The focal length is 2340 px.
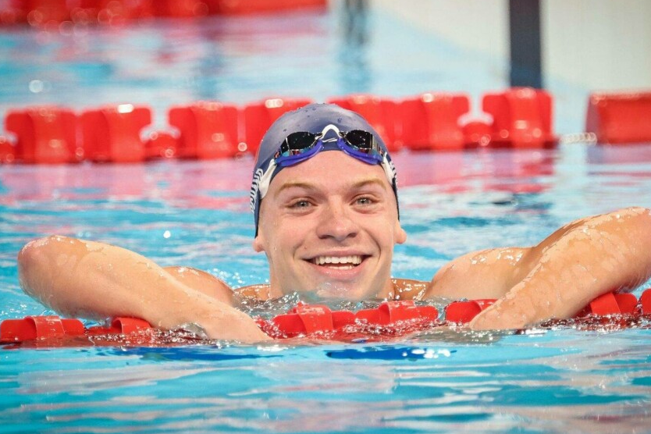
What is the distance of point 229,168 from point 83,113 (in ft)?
6.82

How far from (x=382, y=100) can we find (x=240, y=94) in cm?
624

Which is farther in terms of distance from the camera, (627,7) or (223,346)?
(627,7)

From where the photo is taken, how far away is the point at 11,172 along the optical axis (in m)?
18.6

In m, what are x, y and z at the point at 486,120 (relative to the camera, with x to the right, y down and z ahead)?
(1.45, -0.87, 21.06)

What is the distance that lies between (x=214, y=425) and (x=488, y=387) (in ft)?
2.87

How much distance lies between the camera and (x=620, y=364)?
261 inches

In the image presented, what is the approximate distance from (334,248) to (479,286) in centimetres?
76

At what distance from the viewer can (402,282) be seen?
29.3 feet

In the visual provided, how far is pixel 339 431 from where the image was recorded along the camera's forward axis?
5.50 m

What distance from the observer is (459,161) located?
725 inches

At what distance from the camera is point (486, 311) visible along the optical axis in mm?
7367

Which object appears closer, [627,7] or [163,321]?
[163,321]

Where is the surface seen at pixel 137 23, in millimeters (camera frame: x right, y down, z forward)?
(-3225, -3319, 40244)

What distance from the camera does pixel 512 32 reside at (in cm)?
2759

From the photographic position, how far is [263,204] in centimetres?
827

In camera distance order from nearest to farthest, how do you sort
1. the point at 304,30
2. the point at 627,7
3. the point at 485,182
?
the point at 485,182
the point at 627,7
the point at 304,30

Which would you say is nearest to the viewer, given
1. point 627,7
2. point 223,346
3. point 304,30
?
point 223,346

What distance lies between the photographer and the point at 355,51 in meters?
32.8

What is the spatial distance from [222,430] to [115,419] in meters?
0.34

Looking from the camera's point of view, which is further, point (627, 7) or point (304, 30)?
point (304, 30)

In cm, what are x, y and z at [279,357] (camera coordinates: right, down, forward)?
(-14, 42, 697)

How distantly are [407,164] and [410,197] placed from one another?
3185mm
